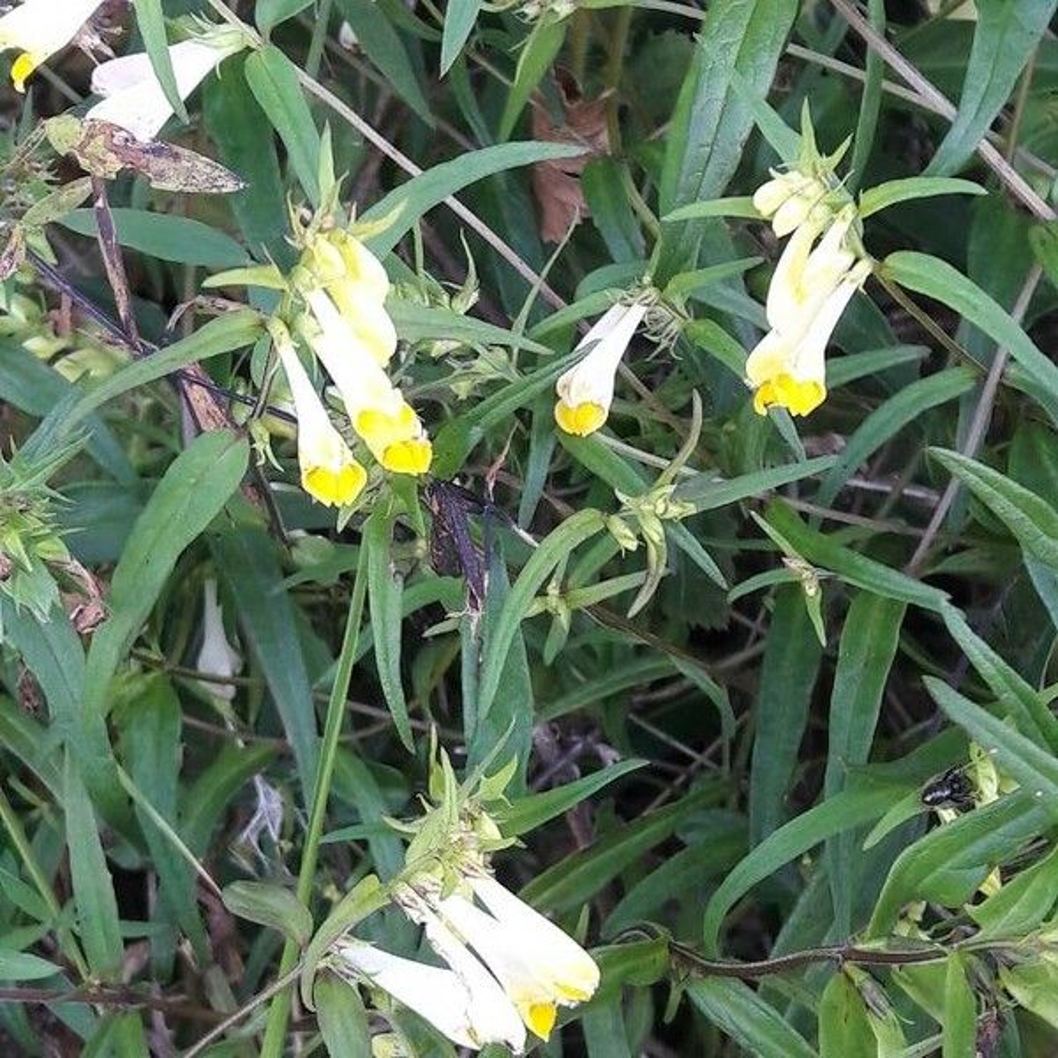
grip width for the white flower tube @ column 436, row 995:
6 mm
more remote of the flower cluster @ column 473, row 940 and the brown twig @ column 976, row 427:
The brown twig
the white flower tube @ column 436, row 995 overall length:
15 mm
